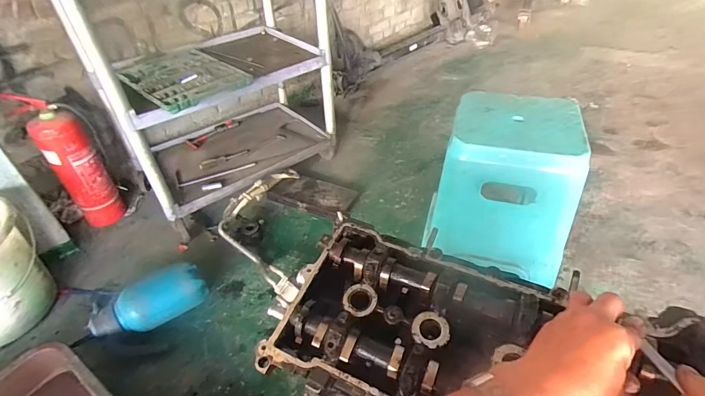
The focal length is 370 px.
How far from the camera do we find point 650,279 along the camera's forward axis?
1.026 metres

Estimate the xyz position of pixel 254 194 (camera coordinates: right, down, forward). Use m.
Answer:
(-0.332, -0.011, 1.257)

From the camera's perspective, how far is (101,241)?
1183 mm

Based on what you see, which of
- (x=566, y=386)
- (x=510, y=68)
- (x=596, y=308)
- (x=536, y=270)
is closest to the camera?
(x=566, y=386)

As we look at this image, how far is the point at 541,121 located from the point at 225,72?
0.895 meters

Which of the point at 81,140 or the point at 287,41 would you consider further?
the point at 287,41

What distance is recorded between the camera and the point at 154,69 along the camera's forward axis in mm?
1171

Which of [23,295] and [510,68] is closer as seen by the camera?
[23,295]

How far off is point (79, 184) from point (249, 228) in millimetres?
543

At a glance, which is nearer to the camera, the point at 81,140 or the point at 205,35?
the point at 81,140

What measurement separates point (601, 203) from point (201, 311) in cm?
134.0

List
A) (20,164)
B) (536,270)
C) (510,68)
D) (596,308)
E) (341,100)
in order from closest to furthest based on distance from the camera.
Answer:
(596,308)
(536,270)
(20,164)
(341,100)
(510,68)

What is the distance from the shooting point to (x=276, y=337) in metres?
0.433

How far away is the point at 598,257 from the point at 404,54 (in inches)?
56.87

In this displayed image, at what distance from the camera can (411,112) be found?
68.85 inches

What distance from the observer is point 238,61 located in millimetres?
1204

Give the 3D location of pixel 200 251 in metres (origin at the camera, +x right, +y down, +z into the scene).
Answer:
(-0.513, 0.181, 1.251)

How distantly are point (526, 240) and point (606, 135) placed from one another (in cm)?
103.2

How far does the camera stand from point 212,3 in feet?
4.641

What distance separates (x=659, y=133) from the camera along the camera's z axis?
1637mm

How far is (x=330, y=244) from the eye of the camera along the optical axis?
500 mm

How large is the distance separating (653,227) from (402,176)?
81.2 centimetres

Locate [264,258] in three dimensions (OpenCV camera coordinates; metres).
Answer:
(-0.279, 0.193, 1.173)
